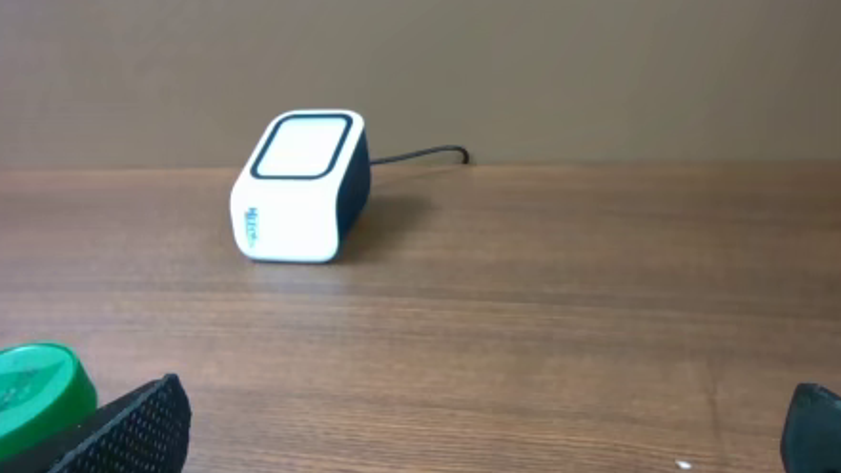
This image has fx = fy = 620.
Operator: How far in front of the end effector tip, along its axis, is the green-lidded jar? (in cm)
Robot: 12.0 cm
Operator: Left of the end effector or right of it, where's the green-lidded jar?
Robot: left
